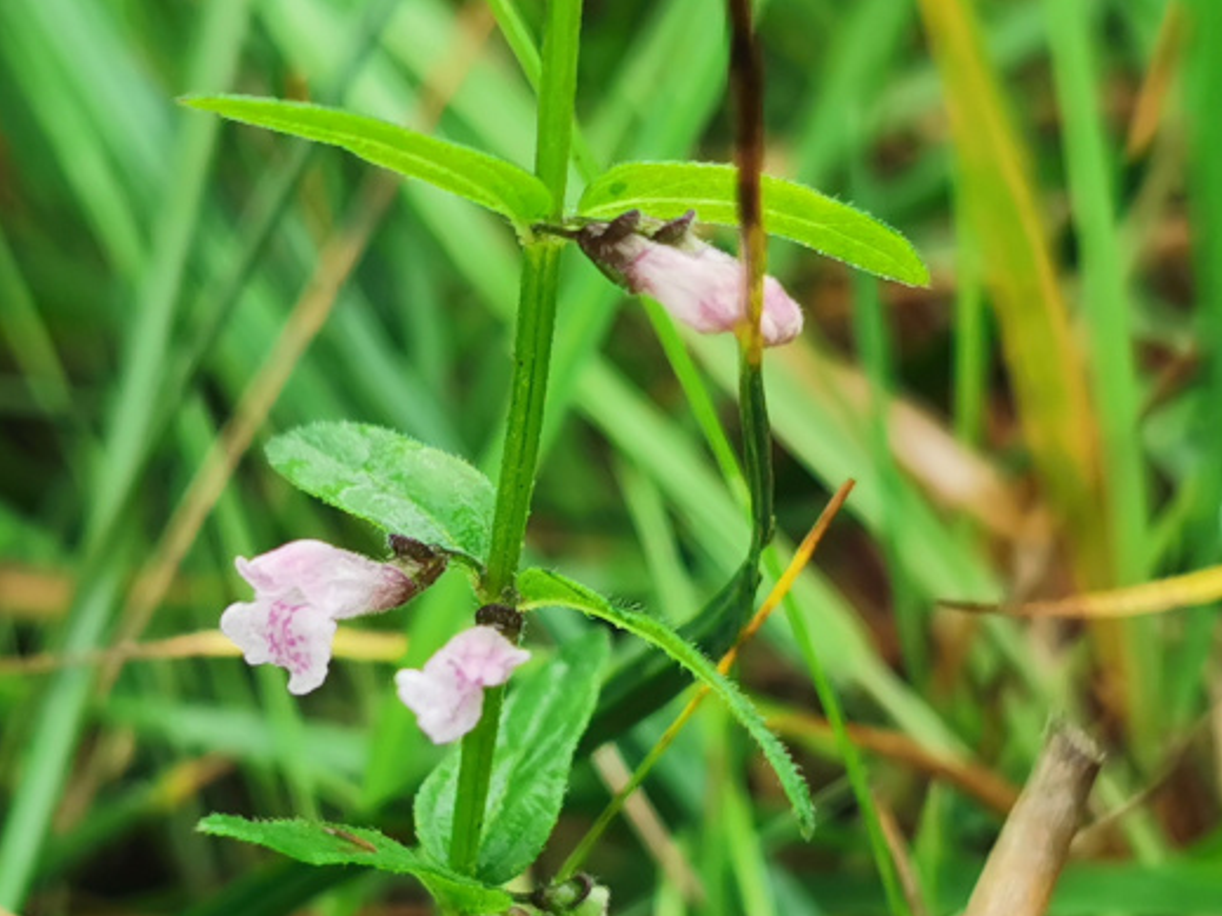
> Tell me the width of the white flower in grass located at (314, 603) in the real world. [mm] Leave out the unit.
9
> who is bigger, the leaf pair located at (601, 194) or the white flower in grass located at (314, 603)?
leaf pair
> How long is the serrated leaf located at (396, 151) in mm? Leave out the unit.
24
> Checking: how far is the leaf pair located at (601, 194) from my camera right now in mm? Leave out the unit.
153
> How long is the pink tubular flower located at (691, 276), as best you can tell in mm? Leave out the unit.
15
